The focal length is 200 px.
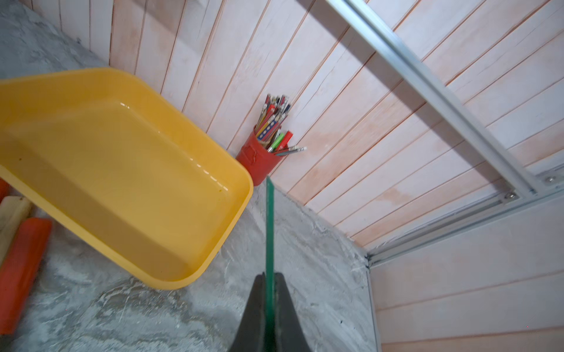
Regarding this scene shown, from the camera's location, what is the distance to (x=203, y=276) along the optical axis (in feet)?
1.07

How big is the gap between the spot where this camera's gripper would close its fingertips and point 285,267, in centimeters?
35.3

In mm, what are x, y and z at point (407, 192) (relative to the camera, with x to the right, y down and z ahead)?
(343, 45, 493)

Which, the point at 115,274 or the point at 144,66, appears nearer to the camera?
the point at 115,274

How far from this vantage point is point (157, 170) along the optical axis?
38.3 cm

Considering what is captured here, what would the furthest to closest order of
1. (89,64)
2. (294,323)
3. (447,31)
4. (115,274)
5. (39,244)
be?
(89,64), (447,31), (115,274), (39,244), (294,323)

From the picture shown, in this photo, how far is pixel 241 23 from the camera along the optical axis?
0.40 metres

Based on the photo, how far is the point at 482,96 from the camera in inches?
13.95

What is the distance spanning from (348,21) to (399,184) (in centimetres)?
36.2

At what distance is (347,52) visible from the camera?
374 millimetres

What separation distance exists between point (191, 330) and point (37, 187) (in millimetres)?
283

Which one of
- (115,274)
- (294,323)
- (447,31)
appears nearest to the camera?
(294,323)

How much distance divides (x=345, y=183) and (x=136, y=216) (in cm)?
46.4

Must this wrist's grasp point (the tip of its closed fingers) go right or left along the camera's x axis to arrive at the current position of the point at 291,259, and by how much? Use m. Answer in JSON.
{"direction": "right", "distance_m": 0.046}

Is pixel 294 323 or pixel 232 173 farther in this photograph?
pixel 232 173

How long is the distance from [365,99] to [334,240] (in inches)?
13.96

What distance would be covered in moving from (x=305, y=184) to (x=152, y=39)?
502 millimetres

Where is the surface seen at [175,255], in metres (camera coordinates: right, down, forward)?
(-0.153, 0.123, 0.317)

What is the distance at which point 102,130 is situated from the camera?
0.37m

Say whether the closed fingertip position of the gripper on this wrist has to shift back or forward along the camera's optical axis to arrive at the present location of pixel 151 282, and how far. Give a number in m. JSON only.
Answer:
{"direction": "forward", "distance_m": 0.130}

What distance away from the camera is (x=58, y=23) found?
482 mm

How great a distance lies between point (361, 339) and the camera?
420mm

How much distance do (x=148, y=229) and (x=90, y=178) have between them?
0.389 feet

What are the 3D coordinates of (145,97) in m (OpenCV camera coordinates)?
(-0.264, -0.151, 0.418)

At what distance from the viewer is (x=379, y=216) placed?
1.813 ft

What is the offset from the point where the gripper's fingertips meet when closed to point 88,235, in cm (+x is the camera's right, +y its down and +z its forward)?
(-20.2, 1.4, 12.4)

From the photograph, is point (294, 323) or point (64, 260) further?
point (64, 260)
